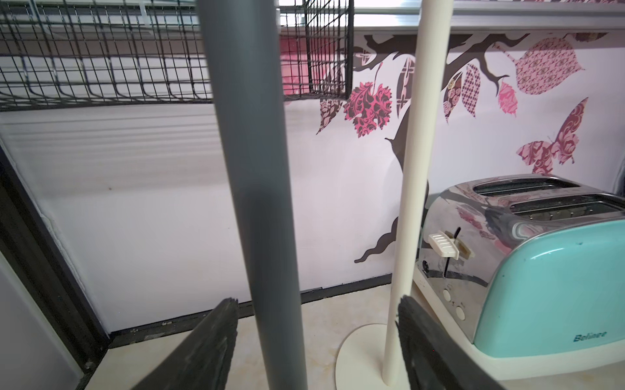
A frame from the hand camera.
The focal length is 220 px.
Operator: Suppose the mint-green toaster is slid to the left in the camera's view while the gripper stays still. Relative to the gripper, is the mint-green toaster moving toward it or away from it?
A: away from it B: toward it
Robot: B
Operator: If you covered the half of the photo that doesn't show the mint-green toaster, which half would stay visible, right or left?
A: left B: right
Robot: B
